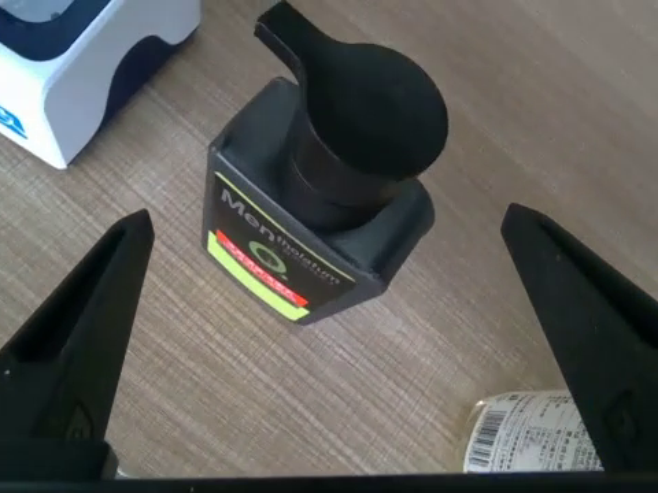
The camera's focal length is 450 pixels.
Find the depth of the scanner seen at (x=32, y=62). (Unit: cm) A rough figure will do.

roughly 14 centimeters

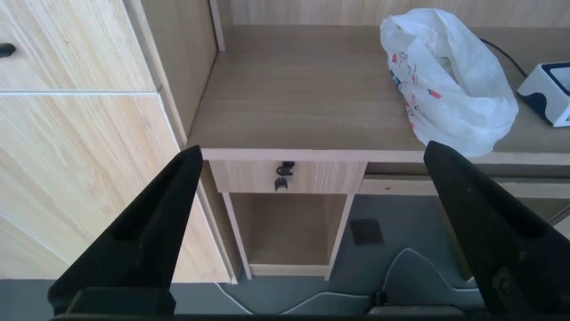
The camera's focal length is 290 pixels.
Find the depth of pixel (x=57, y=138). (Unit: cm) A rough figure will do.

roughly 46 centimeters

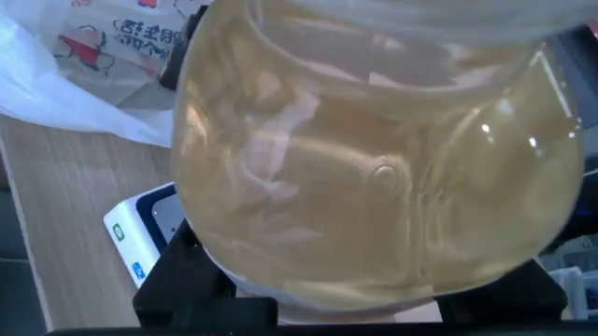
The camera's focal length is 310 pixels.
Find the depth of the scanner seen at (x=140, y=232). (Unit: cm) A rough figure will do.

roughly 30 centimeters

